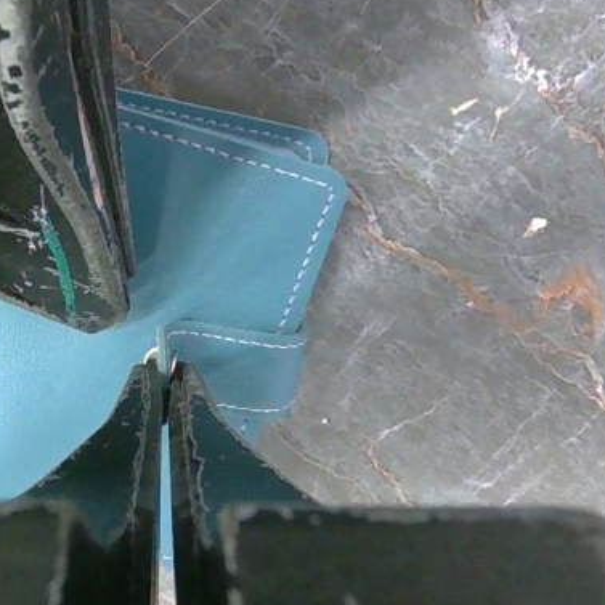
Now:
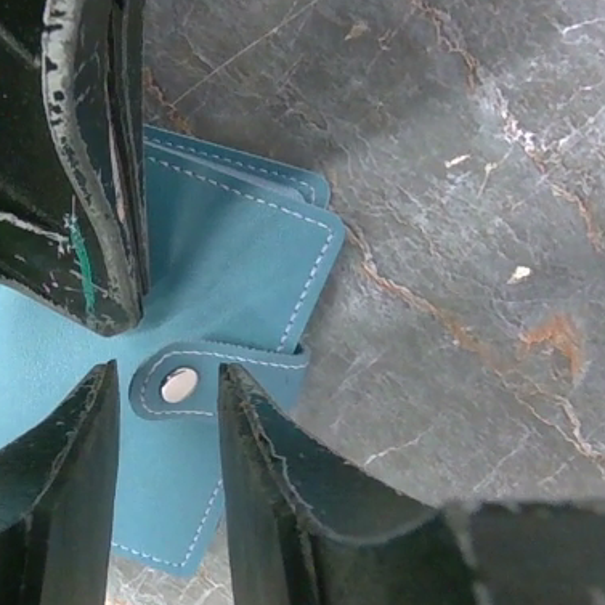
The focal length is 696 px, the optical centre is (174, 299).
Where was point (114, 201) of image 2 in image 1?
[90, 187]
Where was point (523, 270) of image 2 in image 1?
[539, 221]
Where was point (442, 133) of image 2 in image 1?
[447, 77]
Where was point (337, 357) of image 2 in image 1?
[344, 328]
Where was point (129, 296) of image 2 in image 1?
[113, 289]
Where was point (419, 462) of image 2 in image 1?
[436, 433]
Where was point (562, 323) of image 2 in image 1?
[582, 275]
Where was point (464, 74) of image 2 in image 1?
[469, 9]
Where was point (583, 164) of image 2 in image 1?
[601, 101]
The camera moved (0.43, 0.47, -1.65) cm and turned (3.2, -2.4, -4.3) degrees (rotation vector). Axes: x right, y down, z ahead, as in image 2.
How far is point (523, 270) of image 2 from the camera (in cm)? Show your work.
Match in image 1: (539, 221)
Lens distortion: small
Without the rotation = (539, 221) rotated by (-3.2, 2.4, 4.3) degrees = (579, 288)
Disparity in x = 579 - 523 = 56 px
Pixels from centre = 579 - 174 = 405 px
Depth = (focal length * move right - pixels from centre * move ahead) / disparity = (696 * 0.43 - 405 * (-1.65)) / 56 = (299.28 - (-668.25)) / 56 = 967.53 / 56 = 17.3 cm
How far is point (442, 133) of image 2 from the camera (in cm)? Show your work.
Match in image 1: (447, 77)
Lens distortion: small
Without the rotation = (447, 77) rotated by (-3.2, 2.4, 4.3) degrees = (491, 138)
Disparity in x = 491 - 442 = 49 px
Pixels from centre = 491 - 174 = 317 px
Depth = (focal length * move right - pixels from centre * move ahead) / disparity = (696 * 0.43 - 317 * (-1.65)) / 49 = (299.28 - (-523.05)) / 49 = 822.33 / 49 = 16.8 cm
